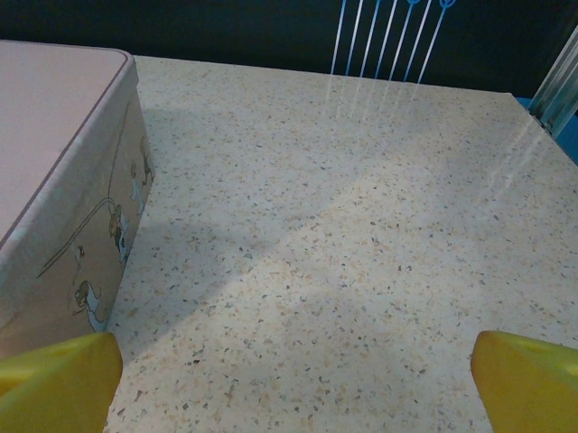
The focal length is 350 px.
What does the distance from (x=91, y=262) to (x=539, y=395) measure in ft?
0.54

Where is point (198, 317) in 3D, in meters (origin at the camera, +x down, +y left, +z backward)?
(0.051, 0.048, -0.185)

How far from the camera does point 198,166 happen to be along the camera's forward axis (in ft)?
0.89

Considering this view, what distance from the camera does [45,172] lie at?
0.13 metres

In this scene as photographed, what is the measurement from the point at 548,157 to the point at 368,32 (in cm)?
23.3

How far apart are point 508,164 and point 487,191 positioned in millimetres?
55

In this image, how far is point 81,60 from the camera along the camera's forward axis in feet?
0.63

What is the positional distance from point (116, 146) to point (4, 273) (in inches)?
3.84

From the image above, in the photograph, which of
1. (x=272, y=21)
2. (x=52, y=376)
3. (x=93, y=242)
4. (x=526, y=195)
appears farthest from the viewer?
(x=272, y=21)

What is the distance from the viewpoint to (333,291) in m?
0.20

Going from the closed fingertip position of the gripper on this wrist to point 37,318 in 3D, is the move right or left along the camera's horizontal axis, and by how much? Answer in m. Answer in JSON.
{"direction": "left", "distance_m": 0.086}

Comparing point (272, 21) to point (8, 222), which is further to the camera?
point (272, 21)

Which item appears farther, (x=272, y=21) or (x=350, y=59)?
(x=350, y=59)

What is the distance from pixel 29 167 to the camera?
0.426 ft

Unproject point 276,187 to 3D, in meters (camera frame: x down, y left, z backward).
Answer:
(-0.025, 0.010, -0.264)

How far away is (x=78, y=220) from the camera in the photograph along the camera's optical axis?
0.468ft

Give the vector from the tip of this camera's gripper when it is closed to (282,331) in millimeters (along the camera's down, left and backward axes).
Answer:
(23, 6, -91)

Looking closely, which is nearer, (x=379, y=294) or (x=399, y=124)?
(x=379, y=294)

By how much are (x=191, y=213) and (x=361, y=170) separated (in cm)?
13.9

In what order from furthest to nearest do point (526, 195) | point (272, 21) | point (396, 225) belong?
point (272, 21), point (526, 195), point (396, 225)

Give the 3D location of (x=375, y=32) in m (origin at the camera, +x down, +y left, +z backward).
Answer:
(-0.217, -0.098, -0.405)

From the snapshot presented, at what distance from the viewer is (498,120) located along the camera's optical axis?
0.38 metres

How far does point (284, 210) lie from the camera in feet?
0.81

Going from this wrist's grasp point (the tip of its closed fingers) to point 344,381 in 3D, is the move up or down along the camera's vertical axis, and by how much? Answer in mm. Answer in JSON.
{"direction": "down", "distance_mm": 43}

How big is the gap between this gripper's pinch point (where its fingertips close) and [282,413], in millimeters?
82

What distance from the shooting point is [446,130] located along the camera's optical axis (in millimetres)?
349

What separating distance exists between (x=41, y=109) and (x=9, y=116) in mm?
12
